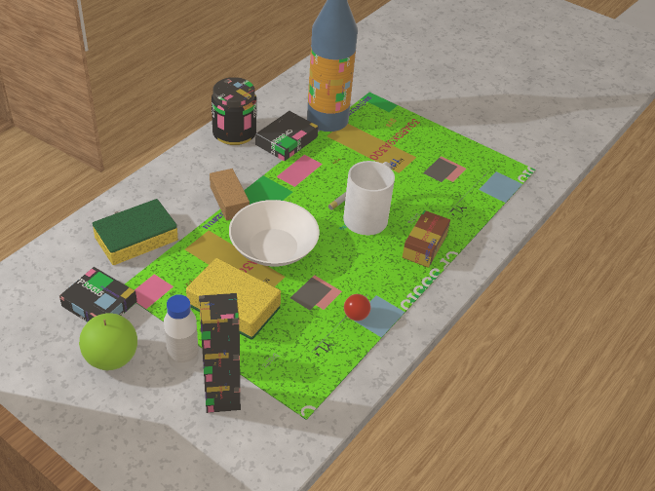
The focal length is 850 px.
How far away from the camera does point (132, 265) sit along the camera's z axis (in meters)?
1.27

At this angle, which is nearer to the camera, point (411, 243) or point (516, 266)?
point (411, 243)

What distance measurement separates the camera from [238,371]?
41.01 inches

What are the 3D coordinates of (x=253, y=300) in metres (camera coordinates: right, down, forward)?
(-0.103, 0.077, 1.183)

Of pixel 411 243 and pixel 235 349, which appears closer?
pixel 235 349

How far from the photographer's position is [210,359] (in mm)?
1016

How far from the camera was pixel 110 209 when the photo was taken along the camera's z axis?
1348mm

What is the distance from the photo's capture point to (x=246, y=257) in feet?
4.12

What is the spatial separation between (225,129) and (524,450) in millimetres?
1158

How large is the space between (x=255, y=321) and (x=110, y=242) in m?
0.27

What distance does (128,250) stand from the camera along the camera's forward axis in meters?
1.26

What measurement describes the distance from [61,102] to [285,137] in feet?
4.55

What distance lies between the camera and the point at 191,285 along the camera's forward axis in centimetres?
119.4

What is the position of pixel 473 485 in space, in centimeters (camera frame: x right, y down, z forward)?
(34.3, 56.6, 202.3)

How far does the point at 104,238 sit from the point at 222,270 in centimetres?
19.1

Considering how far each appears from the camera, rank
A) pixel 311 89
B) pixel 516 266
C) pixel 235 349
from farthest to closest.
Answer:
pixel 516 266 → pixel 311 89 → pixel 235 349

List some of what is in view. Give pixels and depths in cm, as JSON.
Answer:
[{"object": "mug", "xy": [368, 204], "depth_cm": 129.5}, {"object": "box", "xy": [228, 192], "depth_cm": 134.5}, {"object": "sponge", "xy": [134, 231], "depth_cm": 127.1}]

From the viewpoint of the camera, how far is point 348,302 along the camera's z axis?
1.20 meters
